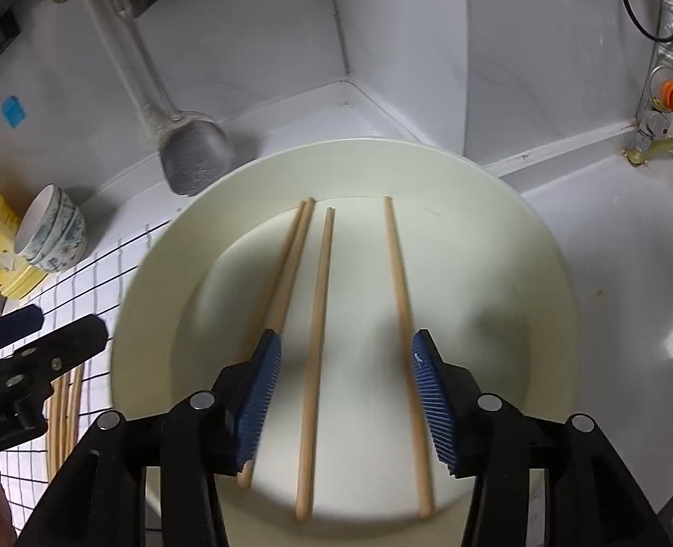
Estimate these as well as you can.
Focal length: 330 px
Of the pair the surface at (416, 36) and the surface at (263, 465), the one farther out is the surface at (416, 36).
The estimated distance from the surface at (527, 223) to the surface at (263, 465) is 22.2 centimetres.
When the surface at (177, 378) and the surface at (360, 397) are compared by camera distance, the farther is the surface at (177, 378).
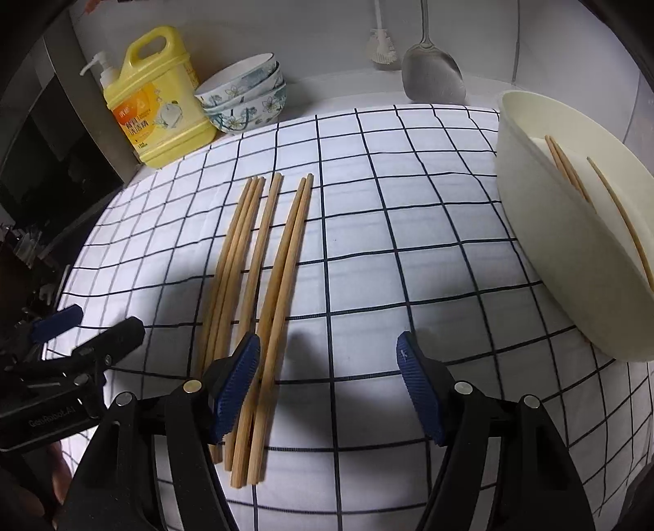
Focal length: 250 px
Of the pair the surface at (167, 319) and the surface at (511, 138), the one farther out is the surface at (167, 319).
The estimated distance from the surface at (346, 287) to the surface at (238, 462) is 12.5 centimetres.
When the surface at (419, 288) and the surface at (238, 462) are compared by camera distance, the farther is the surface at (419, 288).
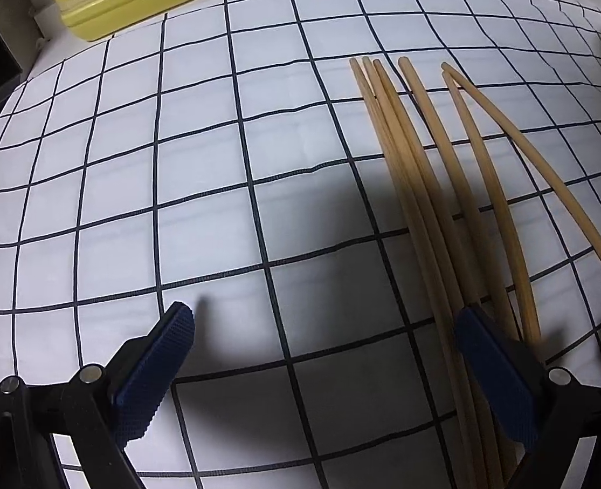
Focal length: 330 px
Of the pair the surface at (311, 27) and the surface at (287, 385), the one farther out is the surface at (311, 27).
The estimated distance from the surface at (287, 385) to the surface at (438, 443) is 6.2 centimetres.
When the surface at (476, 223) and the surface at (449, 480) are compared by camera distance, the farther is the surface at (476, 223).
